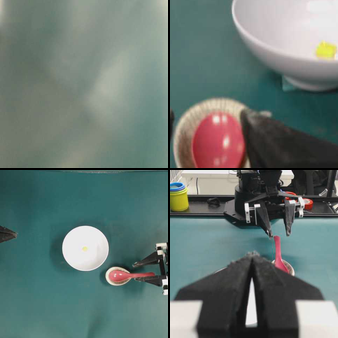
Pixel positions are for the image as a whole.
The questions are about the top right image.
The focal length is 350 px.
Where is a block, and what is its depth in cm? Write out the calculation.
Position in the image: (326, 49)
Opposite edges: (316, 48), (336, 52)
Apparent size = sqrt((336 - 316)**2 + (52 - 48)**2) = 20 px
True size ~ 1.8 cm
Depth = focal length * true size / apparent size = 350 * 1.8 / 20 = 31.5 cm
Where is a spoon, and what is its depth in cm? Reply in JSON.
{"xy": [217, 154], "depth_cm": 24.0}
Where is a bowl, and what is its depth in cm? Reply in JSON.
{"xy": [258, 30], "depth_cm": 32.4}
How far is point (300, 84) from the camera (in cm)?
29.9
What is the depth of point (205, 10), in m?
0.43
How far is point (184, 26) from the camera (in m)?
0.41
